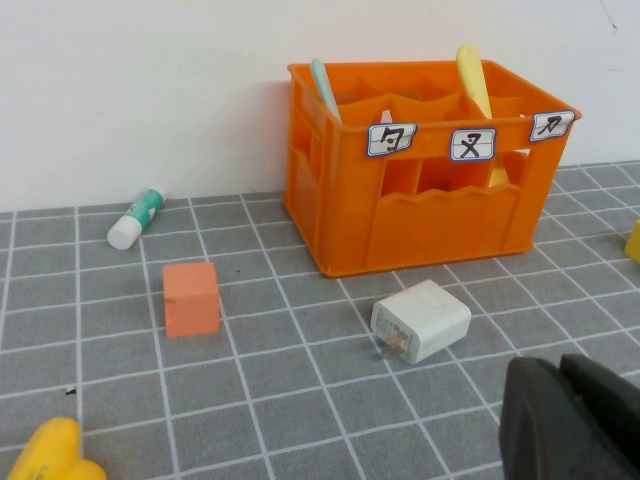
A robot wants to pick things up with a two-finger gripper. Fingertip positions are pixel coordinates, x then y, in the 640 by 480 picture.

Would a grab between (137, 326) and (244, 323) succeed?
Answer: Yes

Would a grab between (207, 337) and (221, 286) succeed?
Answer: Yes

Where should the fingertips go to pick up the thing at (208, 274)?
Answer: [[149, 312], [231, 307]]

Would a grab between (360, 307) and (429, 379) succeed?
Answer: Yes

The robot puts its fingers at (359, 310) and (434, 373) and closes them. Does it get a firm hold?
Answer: Yes

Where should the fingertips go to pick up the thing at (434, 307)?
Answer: [[365, 334], [473, 328]]

